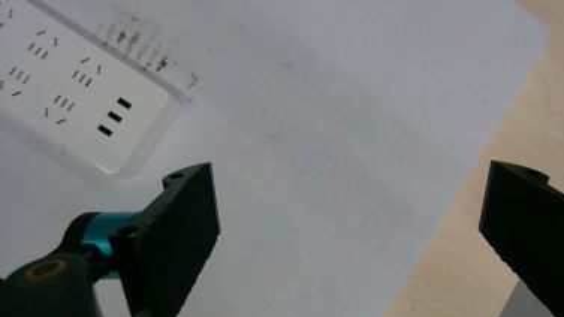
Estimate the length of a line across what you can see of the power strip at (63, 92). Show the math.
Physical span ≈ 8.7 cm
Endpoints: (39, 132), (94, 45)
Span in the image = √((94 - 39)² + (132 - 45)²) = 103 px
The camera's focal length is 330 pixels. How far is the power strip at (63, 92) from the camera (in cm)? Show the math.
Depth = focal length × physical span / span in the image = 330 × 8.7 / 103 = 27.9 cm
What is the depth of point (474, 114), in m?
0.338
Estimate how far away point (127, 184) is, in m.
0.303
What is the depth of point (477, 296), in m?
0.345
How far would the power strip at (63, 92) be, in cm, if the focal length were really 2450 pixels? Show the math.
Depth = focal length × physical span / span in the image = 2450 × 8.7 / 103 = 206.9 cm
